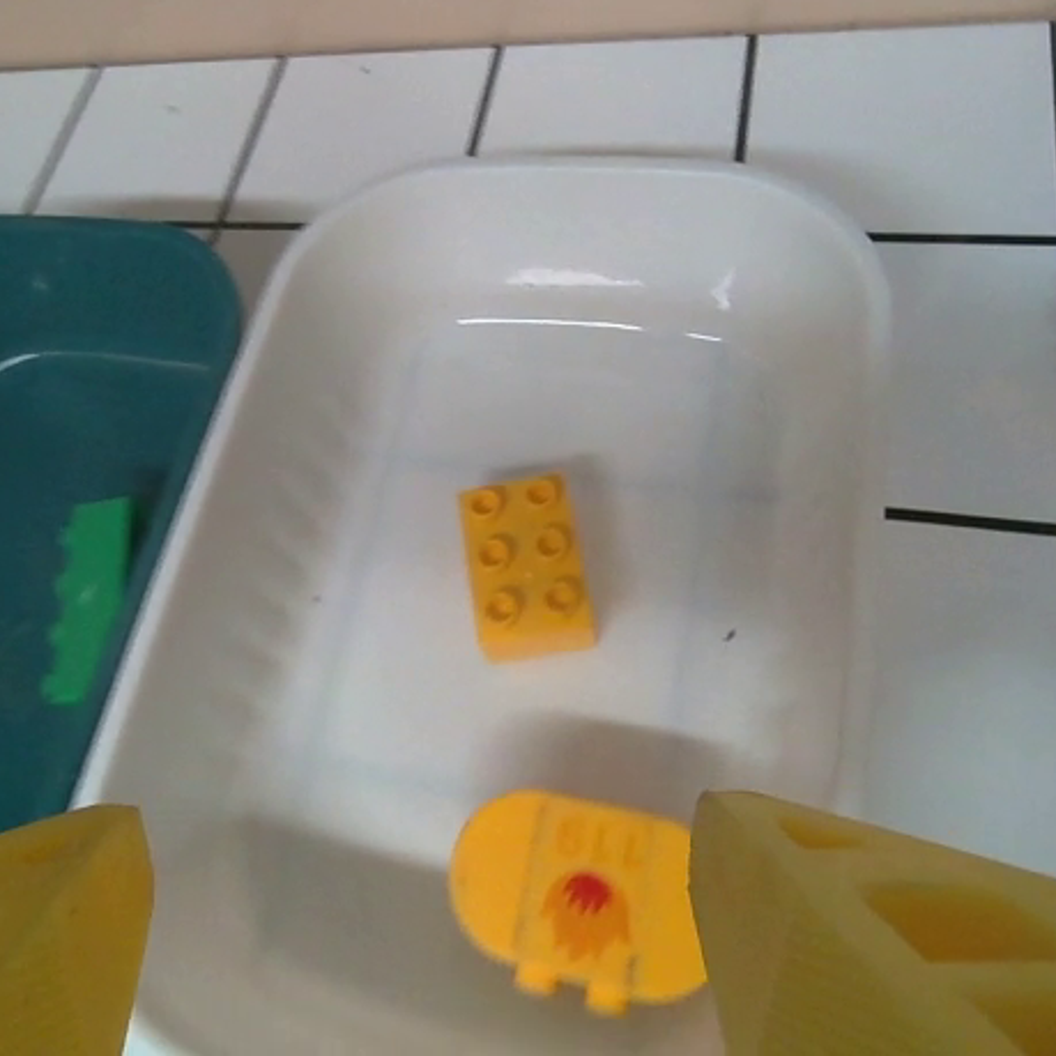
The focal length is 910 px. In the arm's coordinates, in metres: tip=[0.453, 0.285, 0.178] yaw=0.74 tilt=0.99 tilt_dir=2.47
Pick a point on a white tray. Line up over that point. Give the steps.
White tray: at (654, 330)
Where the gripper would land: (548, 939)
Error right in the image ≈ 0.049 m
Error up in the image ≈ 0.178 m
Image right, in the arm's axes = (cos(yaw), sin(yaw)) = (cos(0.74), sin(0.74)) = (0.738, 0.674)
Image up, in the arm's axes = (-sin(yaw), cos(yaw)) = (-0.674, 0.738)
Move = error right × image right + error up × image up = 0.049 × (0.738, 0.674) + 0.178 × (-0.674, 0.738) = (-0.084, 0.164) m
Target = tip + move = (0.453, 0.285) + (-0.084, 0.164) = (0.369, 0.449) m
Distance to move = √((-0.084)² + 0.164²) = 0.184 m
Lined up before moving (within 0.02 m)? 0.184 ≥ 0.02, so no
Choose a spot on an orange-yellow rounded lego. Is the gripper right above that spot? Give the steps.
Orange-yellow rounded lego: at (567, 889)
Where the gripper would land: (548, 939)
Error right in the image ≈ 0.005 m
Error up in the image ≈ 0.010 m
Image right, in the arm's axes = (cos(yaw), sin(yaw)) = (cos(0.74), sin(0.74)) = (0.738, 0.674)
Image up, in the arm's axes = (-sin(yaw), cos(yaw)) = (-0.674, 0.738)
Move = error right × image right + error up × image up = 0.005 × (0.738, 0.674) + 0.010 × (-0.674, 0.738) = (-0.003, 0.011) m
Target = tip + move = (0.453, 0.285) + (-0.003, 0.011) = (0.450, 0.296) m
Distance to move = √((-0.003)² + 0.011²) = 0.011 m
Lined up (within 0.02 m)? 0.011 < 0.02, so yes
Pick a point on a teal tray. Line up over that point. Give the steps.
Teal tray: at (14, 371)
Where the gripper would land: (548, 939)
Error right in the image ≈ -0.190 m
Error up in the image ≈ 0.207 m
Image right, in the arm's axes = (cos(yaw), sin(yaw)) = (cos(0.74), sin(0.74)) = (0.738, 0.674)
Image up, in the arm's axes = (-sin(yaw), cos(yaw)) = (-0.674, 0.738)
Move = error right × image right + error up × image up = -0.190 × (0.738, 0.674) + 0.207 × (-0.674, 0.738) = (-0.280, 0.025) m
Target = tip + move = (0.453, 0.285) + (-0.280, 0.025) = (0.173, 0.310) m
Distance to move = √((-0.280)² + 0.025²) = 0.281 m
Lined up before moving (within 0.02 m)? 0.281 ≥ 0.02, so no
